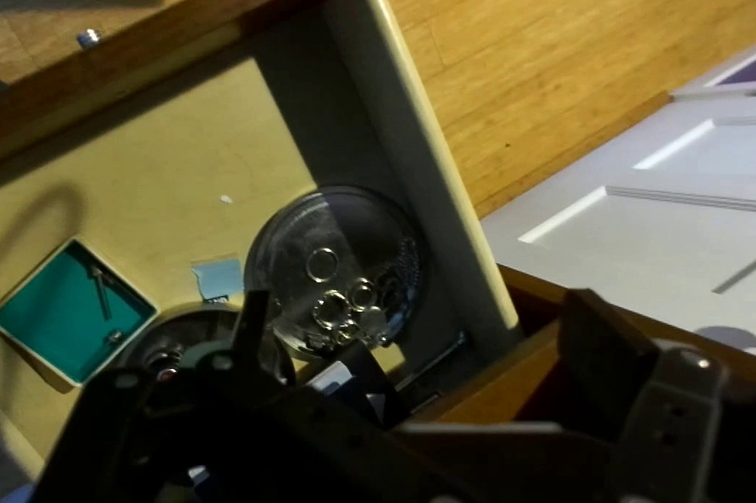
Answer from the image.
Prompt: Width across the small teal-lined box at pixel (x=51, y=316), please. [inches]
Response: 2.8 inches

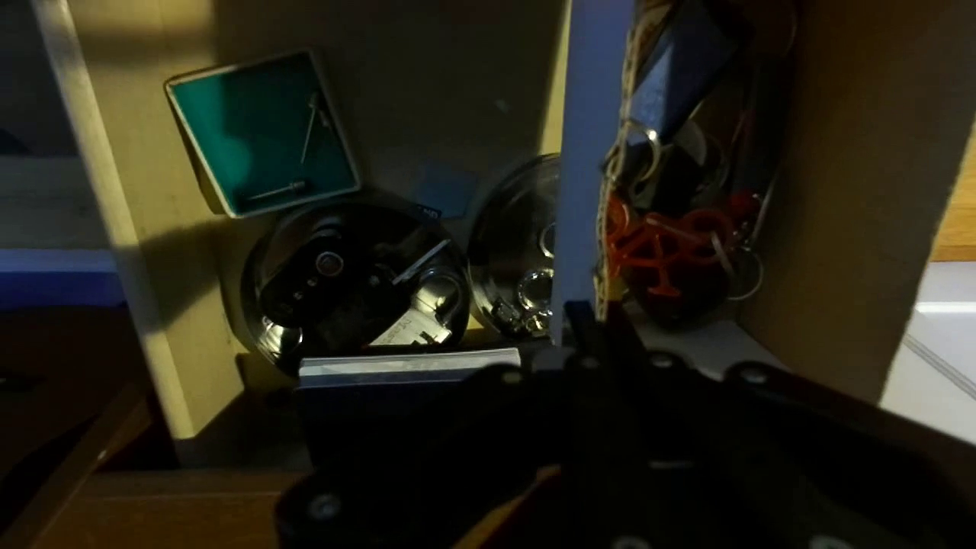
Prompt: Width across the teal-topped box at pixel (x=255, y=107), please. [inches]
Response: 2.8 inches

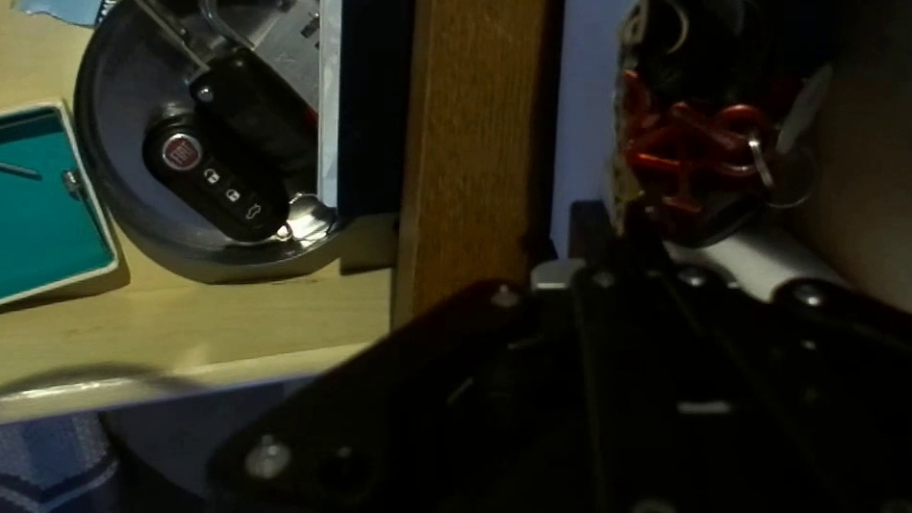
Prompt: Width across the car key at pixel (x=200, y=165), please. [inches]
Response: 1.3 inches

